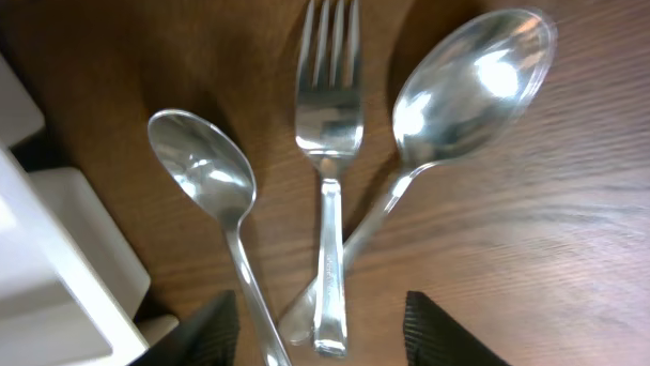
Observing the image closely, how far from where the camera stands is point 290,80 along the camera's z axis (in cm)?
14.6

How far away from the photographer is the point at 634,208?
5.76 inches

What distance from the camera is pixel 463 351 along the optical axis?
62 mm

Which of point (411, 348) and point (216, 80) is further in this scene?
point (216, 80)

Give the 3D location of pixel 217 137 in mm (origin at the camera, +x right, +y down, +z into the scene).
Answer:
(-44, -19, 142)

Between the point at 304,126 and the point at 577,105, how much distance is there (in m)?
0.106

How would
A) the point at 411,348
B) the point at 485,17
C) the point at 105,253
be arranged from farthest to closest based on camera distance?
the point at 105,253
the point at 485,17
the point at 411,348

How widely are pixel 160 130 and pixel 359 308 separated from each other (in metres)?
0.134

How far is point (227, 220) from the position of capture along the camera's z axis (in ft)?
0.559

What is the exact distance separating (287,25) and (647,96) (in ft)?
0.453

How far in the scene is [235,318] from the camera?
95 mm

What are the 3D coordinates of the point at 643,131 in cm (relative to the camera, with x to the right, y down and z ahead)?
(12.2, -2.0, 13.4)

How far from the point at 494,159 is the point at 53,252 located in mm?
187

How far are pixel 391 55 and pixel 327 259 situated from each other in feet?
0.316

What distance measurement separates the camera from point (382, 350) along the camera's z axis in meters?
0.199

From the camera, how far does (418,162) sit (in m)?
0.141

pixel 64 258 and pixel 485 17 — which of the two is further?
pixel 64 258

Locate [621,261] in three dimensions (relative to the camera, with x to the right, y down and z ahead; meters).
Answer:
(0.132, 0.035, 0.156)

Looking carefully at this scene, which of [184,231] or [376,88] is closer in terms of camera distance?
[376,88]

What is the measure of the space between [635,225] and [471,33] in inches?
4.43

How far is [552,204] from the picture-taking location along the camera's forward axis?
151mm

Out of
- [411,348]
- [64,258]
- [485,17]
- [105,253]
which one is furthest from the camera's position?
[105,253]

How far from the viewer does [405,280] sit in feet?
0.584
